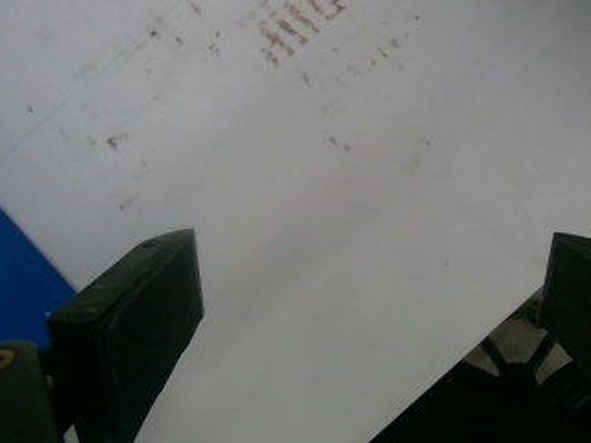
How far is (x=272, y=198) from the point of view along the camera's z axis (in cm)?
26.3

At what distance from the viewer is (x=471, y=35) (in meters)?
0.255

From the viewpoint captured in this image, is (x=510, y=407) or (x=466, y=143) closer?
(x=466, y=143)

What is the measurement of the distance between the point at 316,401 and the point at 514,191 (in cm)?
18.9

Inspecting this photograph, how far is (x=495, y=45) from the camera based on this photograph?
0.254 meters

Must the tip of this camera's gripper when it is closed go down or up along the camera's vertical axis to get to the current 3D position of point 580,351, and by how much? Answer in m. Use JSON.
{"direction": "down", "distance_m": 0.019}

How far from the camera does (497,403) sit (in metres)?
0.391

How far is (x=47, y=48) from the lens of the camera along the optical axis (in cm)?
27.5

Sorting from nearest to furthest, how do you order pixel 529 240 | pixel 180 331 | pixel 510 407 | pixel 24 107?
1. pixel 180 331
2. pixel 529 240
3. pixel 24 107
4. pixel 510 407

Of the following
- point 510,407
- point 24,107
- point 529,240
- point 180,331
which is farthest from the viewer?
point 510,407

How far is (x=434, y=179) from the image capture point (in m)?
0.256

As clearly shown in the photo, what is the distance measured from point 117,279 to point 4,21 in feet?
0.951

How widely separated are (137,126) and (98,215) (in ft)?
0.206

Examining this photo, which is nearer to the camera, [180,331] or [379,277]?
[180,331]

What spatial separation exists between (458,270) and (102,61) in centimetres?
27.0

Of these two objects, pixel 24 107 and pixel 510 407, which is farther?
pixel 510 407

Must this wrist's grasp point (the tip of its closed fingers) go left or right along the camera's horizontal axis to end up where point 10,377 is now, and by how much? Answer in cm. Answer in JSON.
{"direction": "left", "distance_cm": 6.0}

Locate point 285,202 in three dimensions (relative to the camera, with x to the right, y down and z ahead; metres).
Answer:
(-0.006, -0.013, 0.263)

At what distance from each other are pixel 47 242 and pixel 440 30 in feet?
0.960

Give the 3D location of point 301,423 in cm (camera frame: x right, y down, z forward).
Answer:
(0.4, 13.2, 26.1)

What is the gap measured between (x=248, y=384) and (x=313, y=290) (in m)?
0.074

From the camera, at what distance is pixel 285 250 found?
0.262 metres

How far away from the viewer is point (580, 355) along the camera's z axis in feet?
0.256

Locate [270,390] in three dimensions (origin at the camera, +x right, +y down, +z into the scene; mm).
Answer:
(-16, 110, 262)

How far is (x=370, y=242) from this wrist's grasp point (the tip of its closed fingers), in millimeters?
149

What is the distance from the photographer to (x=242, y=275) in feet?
0.867

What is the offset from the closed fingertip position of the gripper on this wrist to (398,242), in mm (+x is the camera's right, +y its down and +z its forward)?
(48, 6, 145)
